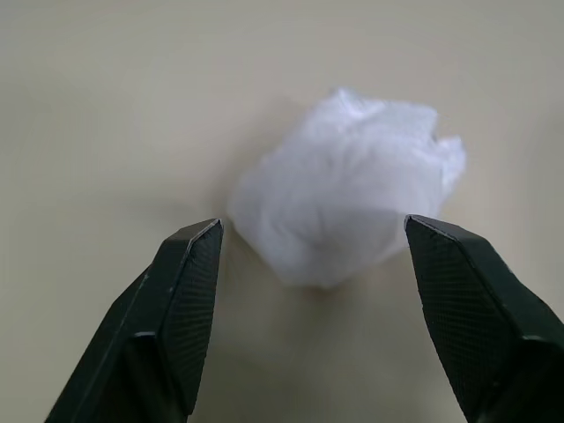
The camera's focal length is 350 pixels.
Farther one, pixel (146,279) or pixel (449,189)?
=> Pixel (449,189).
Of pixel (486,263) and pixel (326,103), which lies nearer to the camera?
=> Pixel (486,263).
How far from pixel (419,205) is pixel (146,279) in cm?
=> 8.2 cm.
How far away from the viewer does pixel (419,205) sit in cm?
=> 10.8 cm.
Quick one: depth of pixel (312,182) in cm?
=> 10.3 cm.
